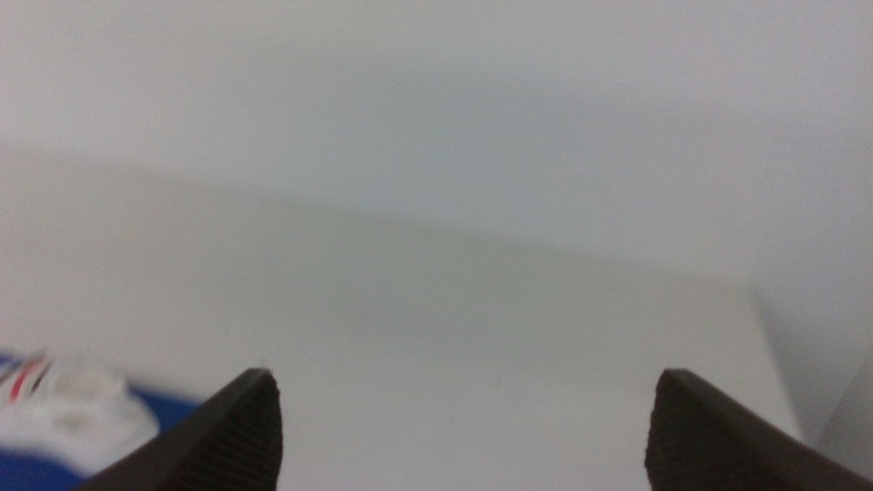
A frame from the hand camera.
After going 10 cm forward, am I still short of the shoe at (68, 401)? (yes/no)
yes

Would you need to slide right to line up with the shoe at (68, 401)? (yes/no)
no

